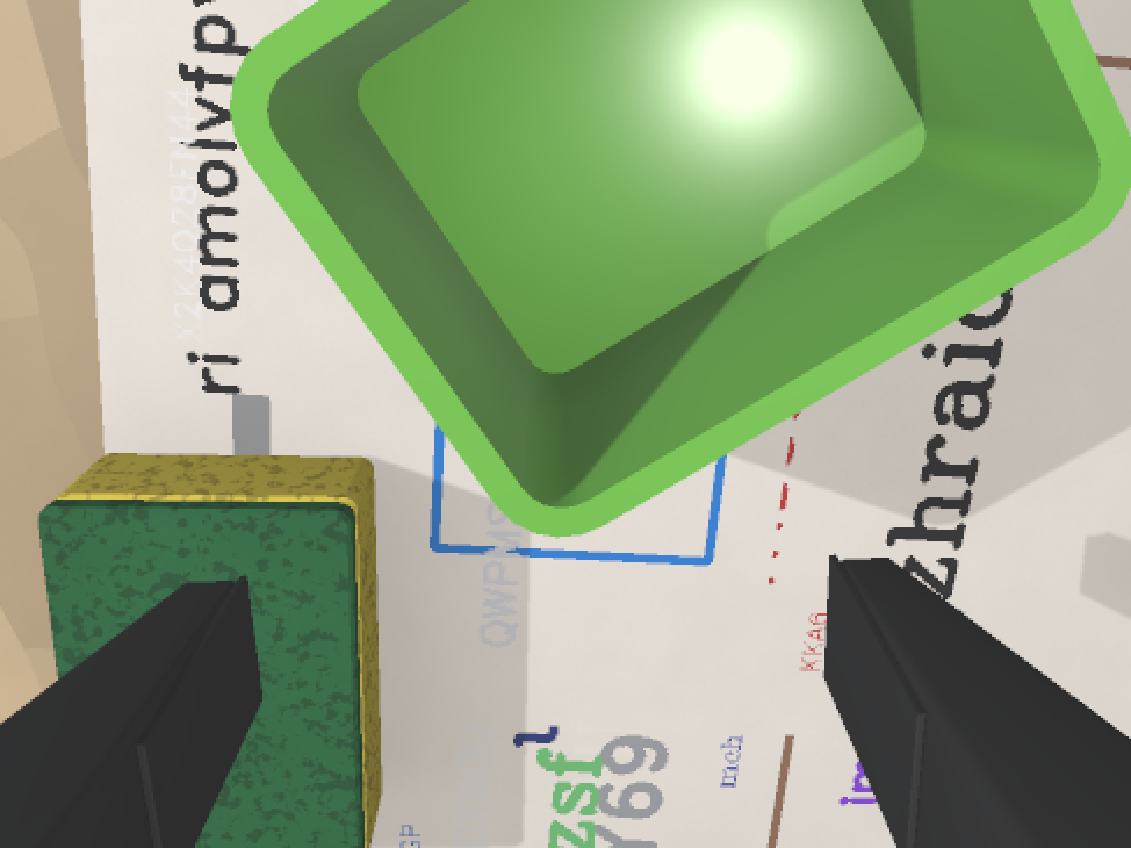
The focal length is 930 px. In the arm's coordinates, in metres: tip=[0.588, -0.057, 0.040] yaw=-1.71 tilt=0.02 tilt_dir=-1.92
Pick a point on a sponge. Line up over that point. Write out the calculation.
Sponge: pixel (300, 623)
Where the gripper would land: (543, 319)
Offset right in the image ≈ -0.062 m
Offset up in the image ≈ -0.067 m
Image right, in the arm's axes = (cos(yaw), sin(yaw)) = (cos(-1.71), sin(-1.71)) = (-0.139, -0.990)
Image up, in the arm's axes = (-sin(yaw), cos(yaw)) = (0.990, -0.139)
Move = offset right · image right + offset up · image up = -0.062 · (-0.139, -0.990) + (-0.067) · (0.990, -0.139) = (-0.058, 0.071) m
New position = tip + move = (0.588, -0.057) + (-0.058, 0.071) = (0.530, 0.014) m
Length of the move = √((-0.058)² + 0.071²) = 0.092 m
Already lined up (within 0.02 m)? 0.092 ≥ 0.02, so no
